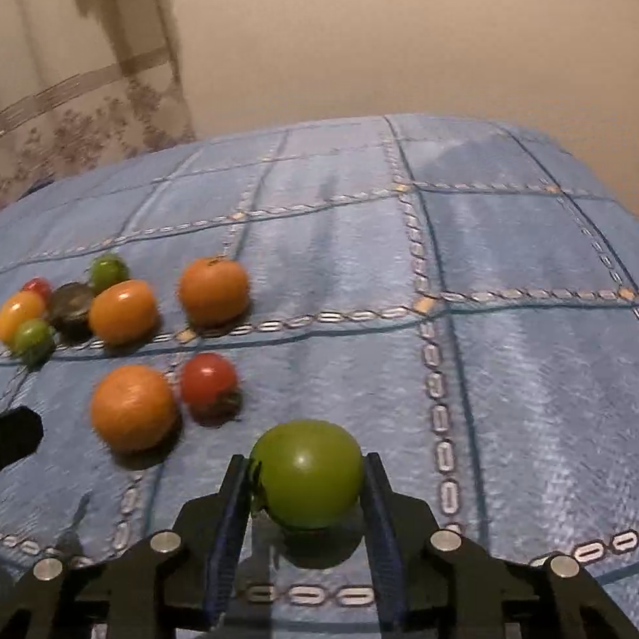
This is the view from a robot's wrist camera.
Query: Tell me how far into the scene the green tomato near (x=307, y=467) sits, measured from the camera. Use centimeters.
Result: Estimated at 10.2 centimeters.
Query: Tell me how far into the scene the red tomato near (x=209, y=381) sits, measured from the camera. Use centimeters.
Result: Estimated at 16.3 centimeters.
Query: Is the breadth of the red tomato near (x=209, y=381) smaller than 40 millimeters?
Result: Yep
